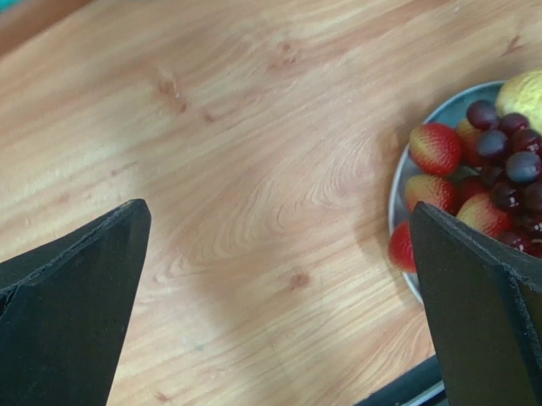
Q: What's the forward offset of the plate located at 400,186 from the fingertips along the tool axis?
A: 13 centimetres
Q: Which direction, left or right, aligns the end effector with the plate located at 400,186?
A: right
